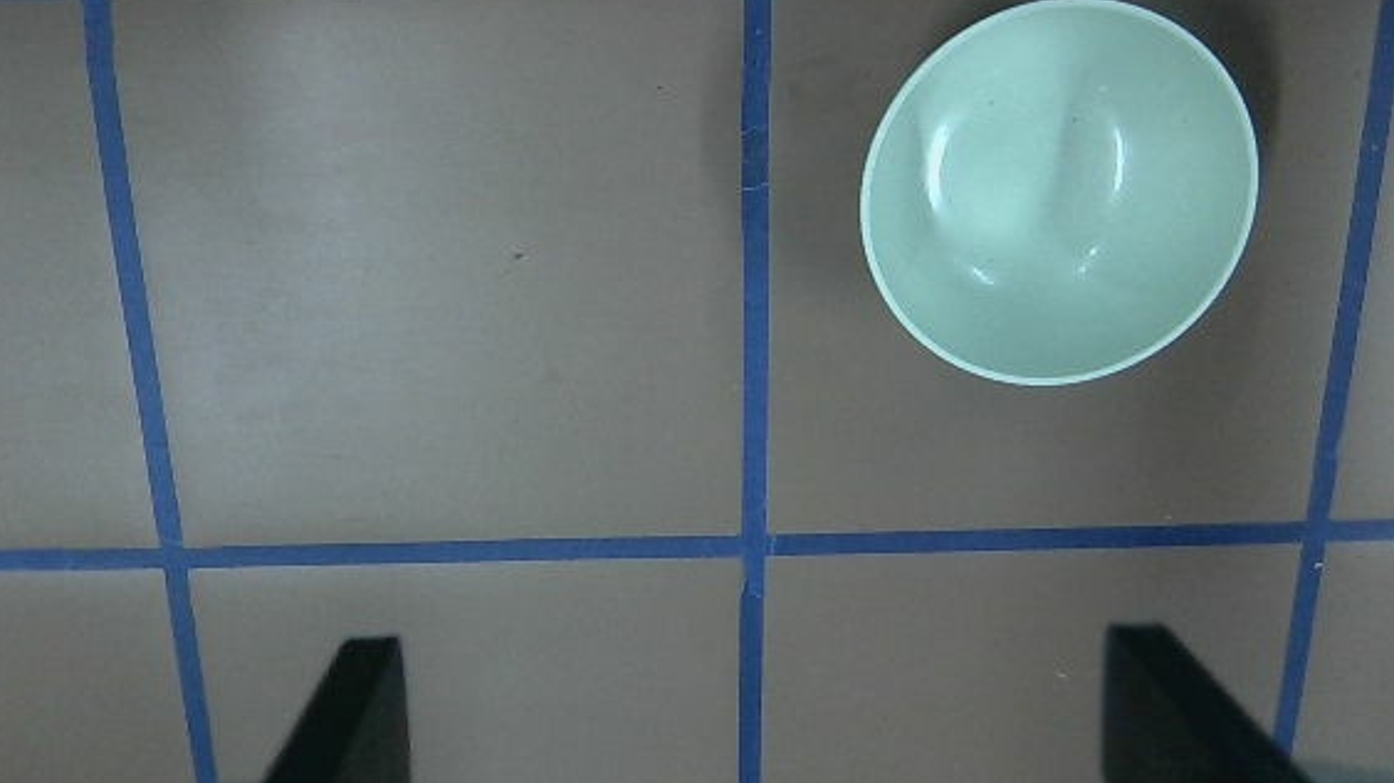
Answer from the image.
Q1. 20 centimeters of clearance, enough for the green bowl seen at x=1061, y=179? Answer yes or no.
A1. Yes.

